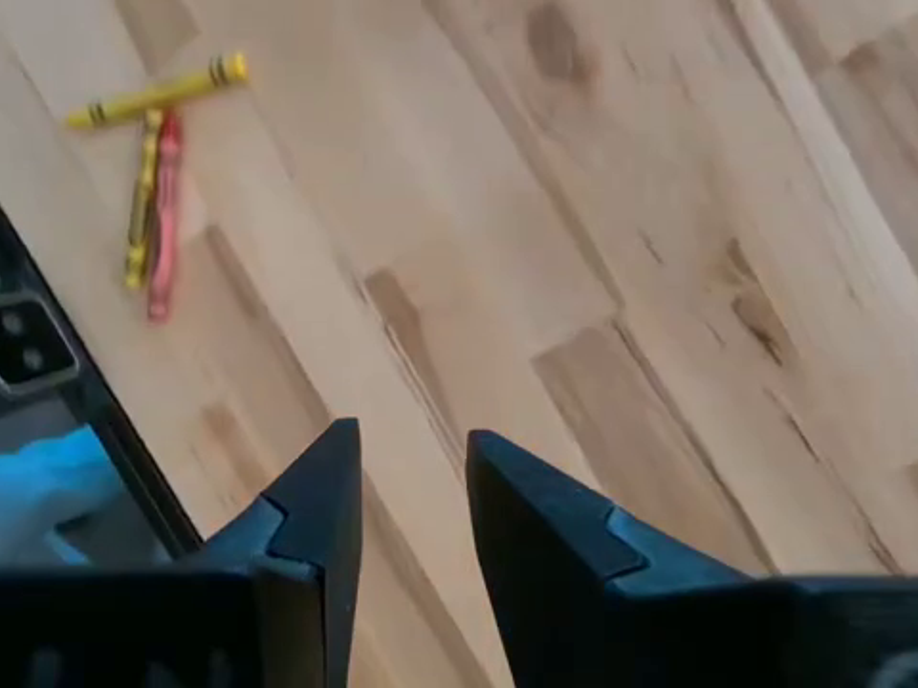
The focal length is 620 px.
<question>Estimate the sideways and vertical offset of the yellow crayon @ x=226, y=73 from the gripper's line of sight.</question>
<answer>7.2 centimetres left and 7.1 centimetres up, roughly.</answer>
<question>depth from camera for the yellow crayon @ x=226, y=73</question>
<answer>Somewhere near 26.0 centimetres.</answer>
